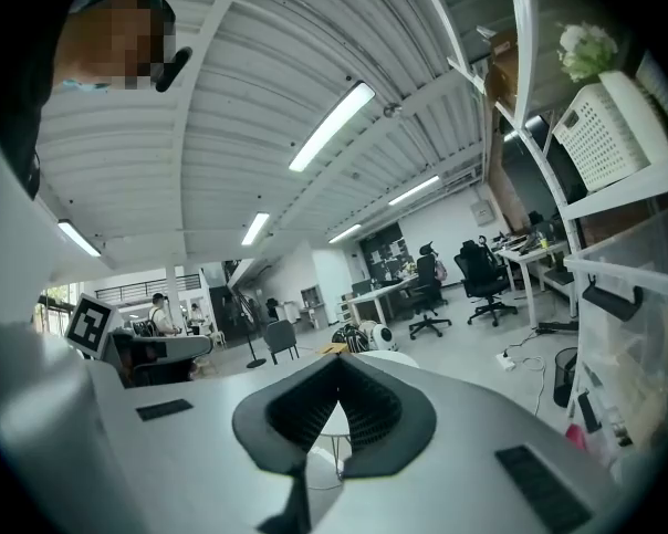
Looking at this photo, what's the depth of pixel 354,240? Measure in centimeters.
Looks like 580 cm.
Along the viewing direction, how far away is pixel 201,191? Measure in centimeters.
198 cm or so.
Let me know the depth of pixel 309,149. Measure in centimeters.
158 cm.
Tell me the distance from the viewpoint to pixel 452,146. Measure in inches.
Around 95 in.
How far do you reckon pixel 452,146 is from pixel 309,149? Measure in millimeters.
Just about 2906 mm.
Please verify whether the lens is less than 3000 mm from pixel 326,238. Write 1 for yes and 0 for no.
0
